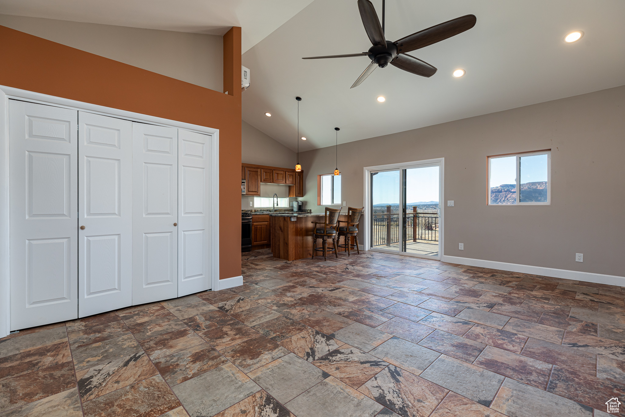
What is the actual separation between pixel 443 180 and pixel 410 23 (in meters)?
3.04

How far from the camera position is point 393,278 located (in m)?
4.25

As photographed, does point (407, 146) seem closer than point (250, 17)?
No

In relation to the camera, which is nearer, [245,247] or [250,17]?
[250,17]

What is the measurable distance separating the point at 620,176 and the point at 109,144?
260 inches

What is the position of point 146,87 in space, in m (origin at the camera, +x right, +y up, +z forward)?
(-1.87, 1.36, 3.02)

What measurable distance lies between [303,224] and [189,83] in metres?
3.44

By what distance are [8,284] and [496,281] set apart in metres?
5.76

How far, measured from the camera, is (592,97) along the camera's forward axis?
13.2 feet

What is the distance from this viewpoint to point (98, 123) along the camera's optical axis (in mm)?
2748

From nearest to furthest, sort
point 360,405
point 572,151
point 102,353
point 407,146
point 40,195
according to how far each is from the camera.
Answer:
point 360,405 → point 102,353 → point 40,195 → point 572,151 → point 407,146

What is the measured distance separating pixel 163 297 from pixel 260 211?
459cm

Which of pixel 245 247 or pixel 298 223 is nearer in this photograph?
pixel 298 223

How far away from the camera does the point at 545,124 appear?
4375 mm

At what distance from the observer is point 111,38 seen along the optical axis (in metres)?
3.30

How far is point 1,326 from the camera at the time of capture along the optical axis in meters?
2.28

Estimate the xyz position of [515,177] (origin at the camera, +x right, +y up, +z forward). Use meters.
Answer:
(3.61, 0.54, 4.77)

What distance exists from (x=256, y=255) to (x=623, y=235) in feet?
20.9

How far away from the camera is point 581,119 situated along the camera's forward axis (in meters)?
4.10

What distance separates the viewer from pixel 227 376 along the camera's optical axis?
1759 mm

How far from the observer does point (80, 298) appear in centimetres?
266

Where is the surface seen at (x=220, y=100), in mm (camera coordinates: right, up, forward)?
(-1244, 1451, 3607)

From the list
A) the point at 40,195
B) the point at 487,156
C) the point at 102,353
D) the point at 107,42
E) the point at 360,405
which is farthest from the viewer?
the point at 487,156
